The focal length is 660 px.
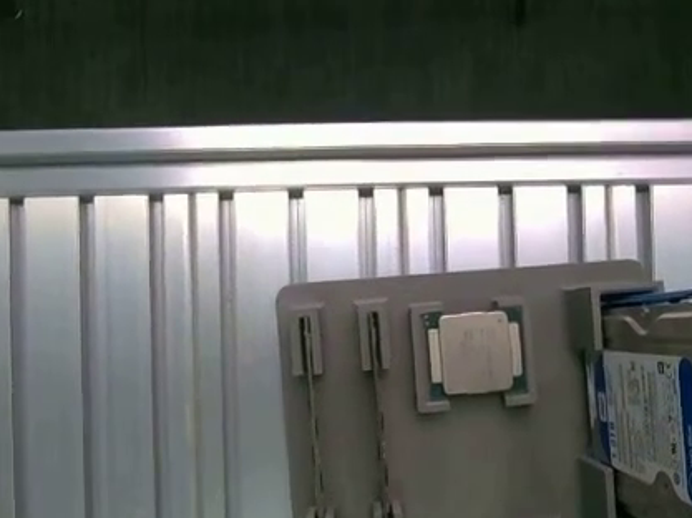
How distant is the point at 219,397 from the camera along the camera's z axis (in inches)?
14.40

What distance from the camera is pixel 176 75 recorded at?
1267mm

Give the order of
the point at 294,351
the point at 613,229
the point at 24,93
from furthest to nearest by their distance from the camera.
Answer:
the point at 24,93, the point at 613,229, the point at 294,351

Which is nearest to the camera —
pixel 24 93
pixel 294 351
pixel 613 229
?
pixel 294 351

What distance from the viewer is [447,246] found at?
37.4 centimetres

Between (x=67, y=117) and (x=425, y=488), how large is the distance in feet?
3.725

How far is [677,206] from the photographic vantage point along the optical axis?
377 millimetres

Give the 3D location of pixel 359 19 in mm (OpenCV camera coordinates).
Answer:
(26, -452, 1287)

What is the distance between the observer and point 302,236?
1.240 feet

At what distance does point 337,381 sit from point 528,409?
107 millimetres

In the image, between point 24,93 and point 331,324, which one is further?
point 24,93

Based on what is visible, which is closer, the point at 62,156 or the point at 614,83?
the point at 62,156

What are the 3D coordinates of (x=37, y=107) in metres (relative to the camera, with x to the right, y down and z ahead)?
(-0.576, -0.281, 1.257)

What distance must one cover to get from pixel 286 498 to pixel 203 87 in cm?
104.1

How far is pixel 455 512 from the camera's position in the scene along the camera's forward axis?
0.348 m

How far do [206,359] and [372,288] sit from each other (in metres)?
0.102

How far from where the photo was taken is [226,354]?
369mm

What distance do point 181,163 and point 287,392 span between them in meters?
0.145

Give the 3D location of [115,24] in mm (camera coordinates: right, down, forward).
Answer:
(-434, -439, 1280)

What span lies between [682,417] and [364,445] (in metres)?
0.165

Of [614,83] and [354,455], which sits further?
[614,83]

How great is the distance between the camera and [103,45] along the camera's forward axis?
127.4 centimetres

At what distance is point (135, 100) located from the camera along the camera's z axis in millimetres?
1259
